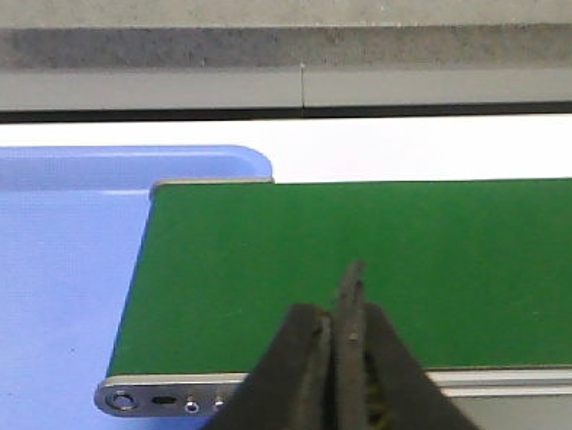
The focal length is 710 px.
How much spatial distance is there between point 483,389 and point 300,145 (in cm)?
30.9

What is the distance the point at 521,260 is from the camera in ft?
1.34

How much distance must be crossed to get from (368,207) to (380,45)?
0.678 ft

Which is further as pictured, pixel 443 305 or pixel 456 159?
pixel 456 159

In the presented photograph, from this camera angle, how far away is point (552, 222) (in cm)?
43.0

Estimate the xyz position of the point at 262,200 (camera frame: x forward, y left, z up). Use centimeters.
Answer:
(45.4, 1.5, 0.9)

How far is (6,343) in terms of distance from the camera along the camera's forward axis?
0.46 metres

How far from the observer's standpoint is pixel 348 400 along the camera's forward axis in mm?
92

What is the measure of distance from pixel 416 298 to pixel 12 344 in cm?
25.2

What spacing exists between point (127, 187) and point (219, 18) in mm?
161

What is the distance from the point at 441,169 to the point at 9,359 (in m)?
0.35

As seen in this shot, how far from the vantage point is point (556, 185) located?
0.46 m

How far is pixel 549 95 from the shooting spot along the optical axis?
24.96 inches

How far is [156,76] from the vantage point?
2.040 ft

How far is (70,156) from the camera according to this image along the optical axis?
556 mm

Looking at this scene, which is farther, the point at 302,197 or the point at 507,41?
the point at 507,41

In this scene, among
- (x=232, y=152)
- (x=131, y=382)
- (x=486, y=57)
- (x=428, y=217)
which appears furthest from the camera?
(x=486, y=57)

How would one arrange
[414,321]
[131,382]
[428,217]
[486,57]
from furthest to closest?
[486,57]
[428,217]
[414,321]
[131,382]

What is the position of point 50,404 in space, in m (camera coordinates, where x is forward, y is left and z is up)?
(0.426, 0.134, -0.108)

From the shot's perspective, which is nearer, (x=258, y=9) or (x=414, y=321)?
(x=414, y=321)

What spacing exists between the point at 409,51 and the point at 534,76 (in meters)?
0.12

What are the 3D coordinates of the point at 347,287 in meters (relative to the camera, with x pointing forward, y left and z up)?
(0.127, -0.011, -0.013)

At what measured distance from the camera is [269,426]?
7.9cm
